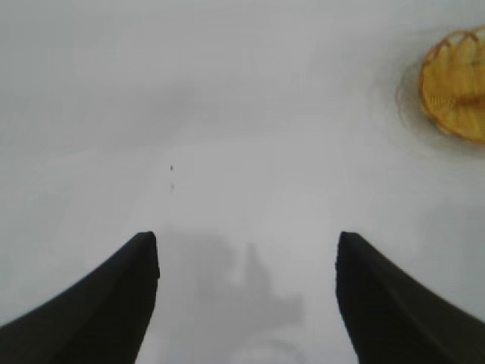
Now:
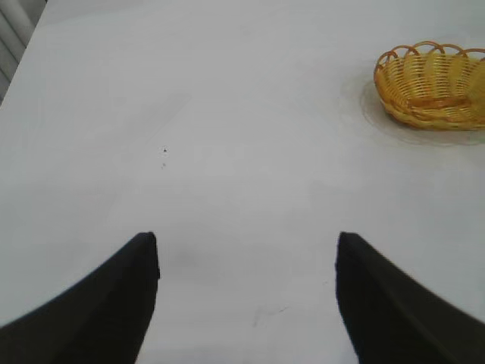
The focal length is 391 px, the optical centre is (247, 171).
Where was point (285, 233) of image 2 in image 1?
[301, 198]
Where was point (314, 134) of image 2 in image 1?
[341, 71]
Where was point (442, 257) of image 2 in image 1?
[470, 228]
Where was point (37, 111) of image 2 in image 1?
[13, 35]
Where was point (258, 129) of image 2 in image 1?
[275, 63]
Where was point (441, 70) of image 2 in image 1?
out of view
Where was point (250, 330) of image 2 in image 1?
[262, 301]
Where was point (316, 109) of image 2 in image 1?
[345, 35]
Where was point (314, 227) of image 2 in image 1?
[334, 190]
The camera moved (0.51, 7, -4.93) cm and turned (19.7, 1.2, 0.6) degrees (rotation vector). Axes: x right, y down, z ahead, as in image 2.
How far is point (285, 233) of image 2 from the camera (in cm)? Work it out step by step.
In image 1: (301, 198)
Lens distortion: small
Corrected for the turn = (301, 198) rotated by (-19.7, -1.2, -0.6) degrees = (298, 341)
Disparity in y = 341 - 233 = 108 px
Pixels from centre = 341 - 171 = 170 px
Depth = (focal length * move down - pixels from centre * move ahead) / disparity = (391 * 7 - 170 * (-4.93)) / 108 = (2737 - (-838.1)) / 108 = 3575.1 / 108 = 33.1 cm
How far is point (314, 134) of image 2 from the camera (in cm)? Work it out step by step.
In image 1: (341, 71)
Lens distortion: small
Corrected for the turn = (341, 71) rotated by (-19.7, -1.2, -0.6) degrees = (330, 207)
Disparity in y = 207 - 134 = 73 px
Pixels from centre = 207 - 171 = 36 px
Depth = (focal length * move down - pixels from centre * move ahead) / disparity = (391 * 7 - 36 * (-4.93)) / 73 = (2737 - (-177.48)) / 73 = 2914.48 / 73 = 39.9 cm
